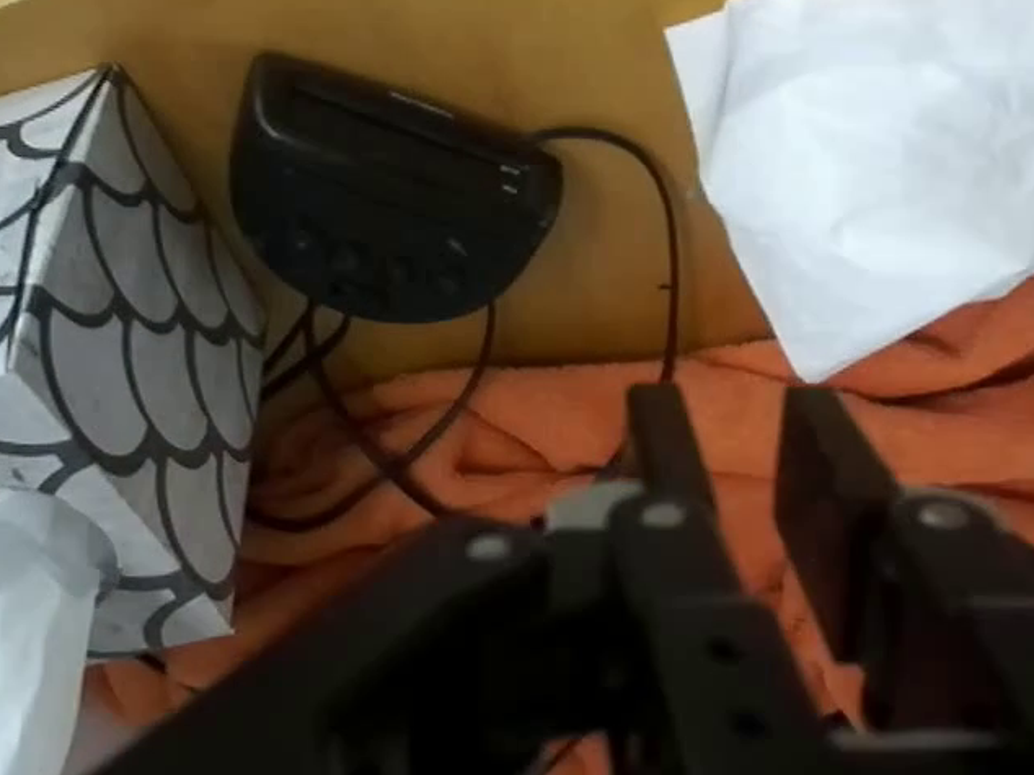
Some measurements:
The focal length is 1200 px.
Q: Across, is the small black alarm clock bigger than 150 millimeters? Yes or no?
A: No.
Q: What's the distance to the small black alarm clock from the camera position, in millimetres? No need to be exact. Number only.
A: 346
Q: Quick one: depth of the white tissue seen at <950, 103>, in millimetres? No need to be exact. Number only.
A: 363
